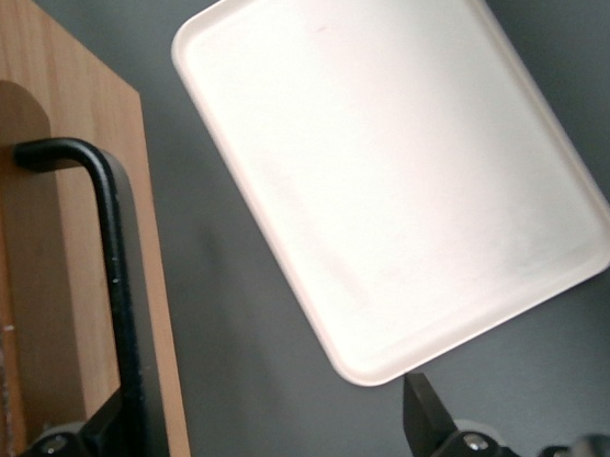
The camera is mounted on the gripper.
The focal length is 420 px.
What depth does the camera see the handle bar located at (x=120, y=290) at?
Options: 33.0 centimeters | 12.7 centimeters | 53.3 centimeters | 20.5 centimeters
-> 12.7 centimeters
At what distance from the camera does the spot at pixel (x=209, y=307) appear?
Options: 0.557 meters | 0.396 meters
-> 0.396 meters
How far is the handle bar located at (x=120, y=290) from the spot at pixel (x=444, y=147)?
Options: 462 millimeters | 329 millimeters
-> 329 millimeters
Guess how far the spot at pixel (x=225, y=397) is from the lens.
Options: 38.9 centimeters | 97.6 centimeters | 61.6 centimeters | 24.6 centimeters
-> 38.9 centimeters
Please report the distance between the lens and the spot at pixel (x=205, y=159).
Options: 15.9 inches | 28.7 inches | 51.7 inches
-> 15.9 inches
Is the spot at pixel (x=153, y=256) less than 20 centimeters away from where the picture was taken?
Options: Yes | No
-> No
